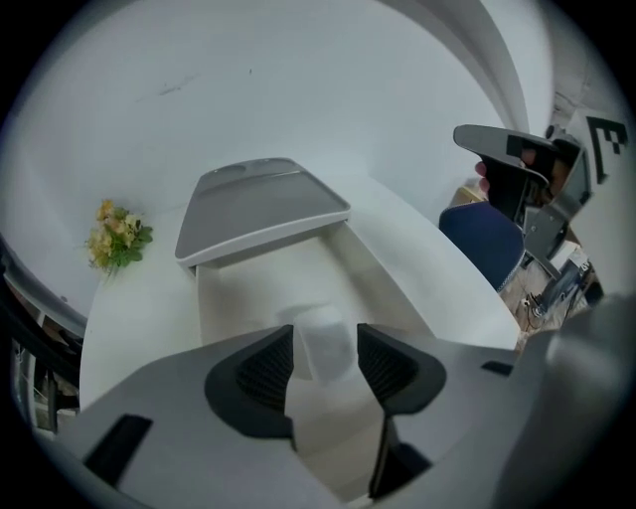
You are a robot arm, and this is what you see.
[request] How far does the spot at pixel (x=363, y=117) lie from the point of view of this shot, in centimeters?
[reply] It's about 32.4cm away.
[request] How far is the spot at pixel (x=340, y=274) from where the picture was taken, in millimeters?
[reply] Depth: 196mm.
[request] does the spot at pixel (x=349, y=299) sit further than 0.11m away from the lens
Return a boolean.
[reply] true
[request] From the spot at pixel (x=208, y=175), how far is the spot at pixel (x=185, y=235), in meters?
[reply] Close to 0.188m.
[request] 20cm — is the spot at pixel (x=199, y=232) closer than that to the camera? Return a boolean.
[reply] true
